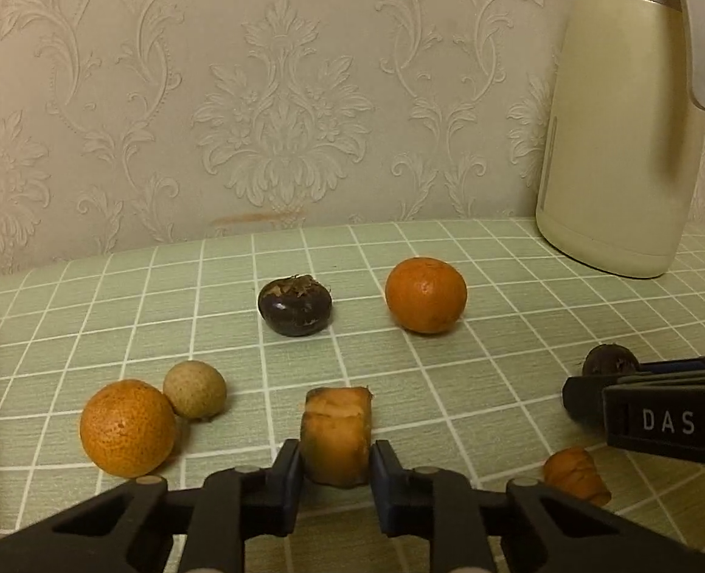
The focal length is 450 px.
Checking: how far is the dimpled orange at 127,427 from my camera right now? Answer in a sentence. In camera coordinates, the dimpled orange at 127,427 has a depth of 144mm.
What's the range from the camera to the smooth orange at 425,294? Answer in a sentence. From where the picture was taken, the smooth orange at 425,294 is about 227mm away.
What's the depth to the cream jug at 632,112? Answer in a sentence. The distance between the lens and the cream jug at 632,112 is 254mm.
Would the bench at 532,270 be more than 200mm from the camera in this shot? Write 1 for yes and 0 for no. 1
Tell me the distance from the viewpoint to the spot at pixel 432,264. Answer in a sentence. The camera is separated from the spot at pixel 432,264 by 235mm.
Is the wrinkly brownish-orange fruit at 338,438 located more distant from the camera compared to the small tan fruit at 194,387? Write 1 for yes and 0 for no. 0
Where along the depth axis is the little orange scrap at 575,473, counting from the camera? Answer in a sentence. The camera is separated from the little orange scrap at 575,473 by 141mm.
How far from the camera would you say the spot at pixel 528,184 is? Answer in a sentence. From the look of it, the spot at pixel 528,184 is 412mm from the camera.
